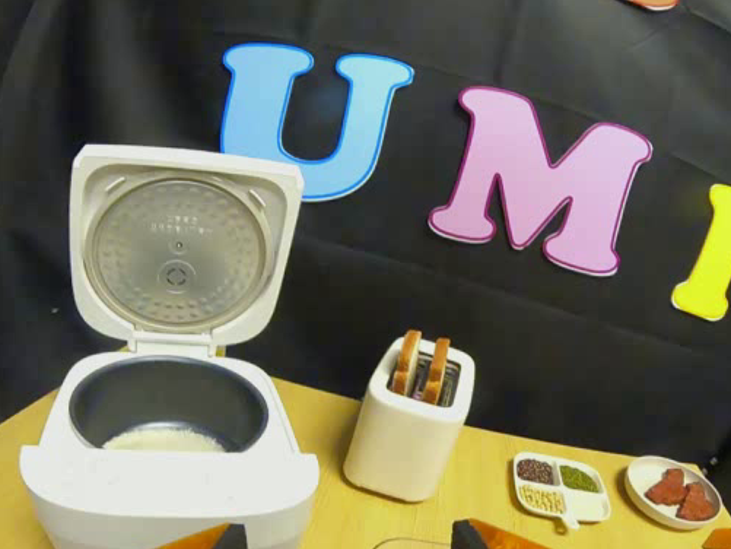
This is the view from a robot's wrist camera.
pixel (388, 532) depth - 470 millimeters
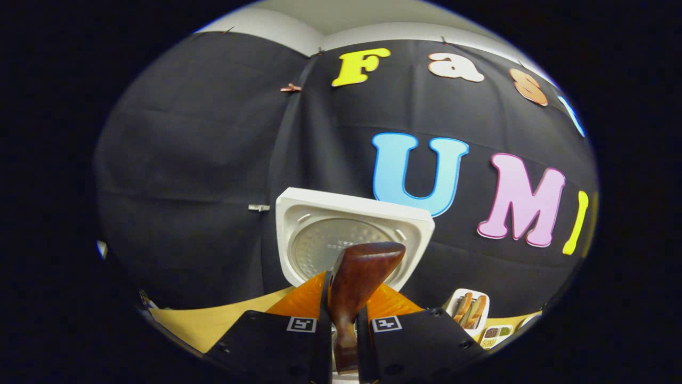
pixel (231, 88) depth - 606 millimeters
